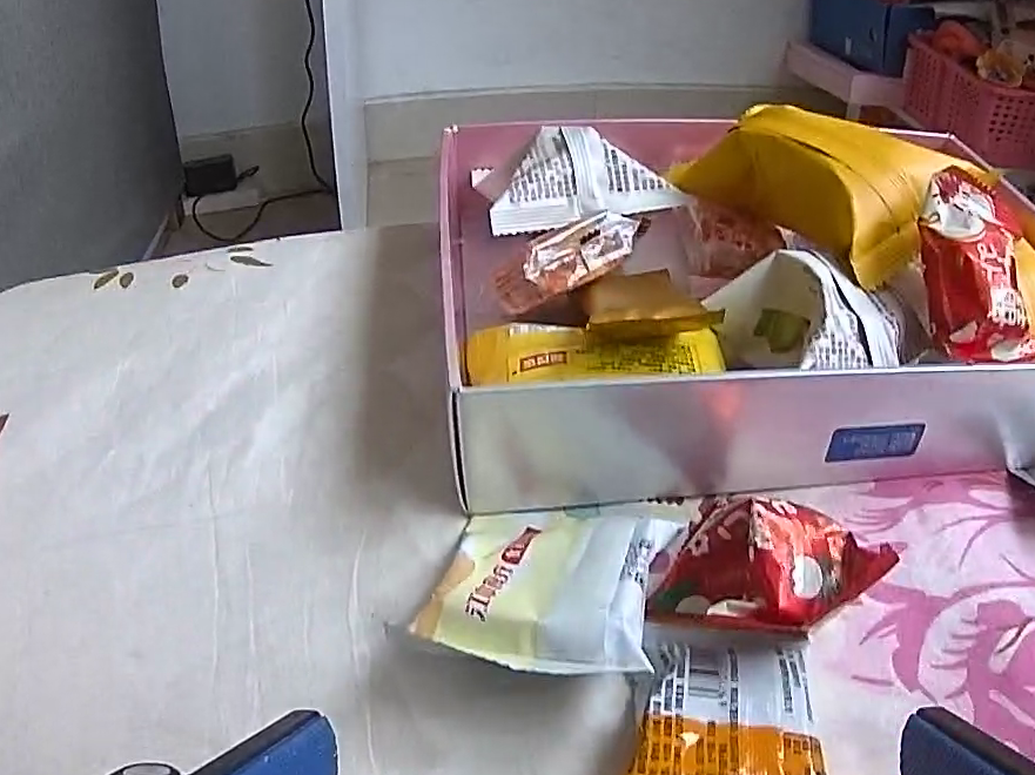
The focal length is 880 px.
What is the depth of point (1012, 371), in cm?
24.9
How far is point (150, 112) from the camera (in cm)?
82.7
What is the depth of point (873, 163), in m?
0.277
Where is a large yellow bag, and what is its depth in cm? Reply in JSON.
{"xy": [844, 183], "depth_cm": 27.4}
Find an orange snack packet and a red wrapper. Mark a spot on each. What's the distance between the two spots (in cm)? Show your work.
Orange snack packet: at (726, 767), depth ≈ 18.7 cm
Red wrapper: at (758, 565), depth ≈ 20.8 cm
Difference in the image plane ≈ 4.5 cm
Depth difference = 20.8 − 18.7 = 2.1 cm
Straight-line distance = √(difference in the image plane² + depth difference²) = √(4.5² + 2.1²) = 5.0 cm
